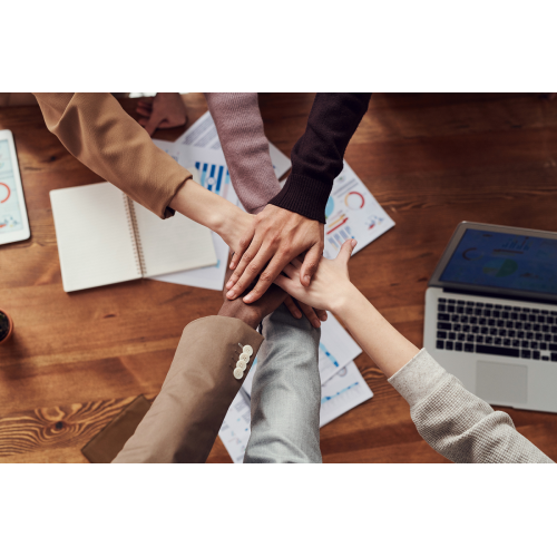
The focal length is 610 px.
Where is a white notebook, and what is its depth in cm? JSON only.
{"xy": [121, 238], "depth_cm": 114.4}
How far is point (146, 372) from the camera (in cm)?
111.7
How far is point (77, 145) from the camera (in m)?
1.007
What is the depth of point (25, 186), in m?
1.154
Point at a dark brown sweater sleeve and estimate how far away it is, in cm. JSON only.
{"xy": [321, 153], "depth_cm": 100.4}
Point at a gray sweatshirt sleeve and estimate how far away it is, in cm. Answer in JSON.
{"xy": [459, 417], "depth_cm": 86.7}
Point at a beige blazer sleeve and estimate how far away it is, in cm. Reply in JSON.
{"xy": [114, 146], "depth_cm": 97.7}
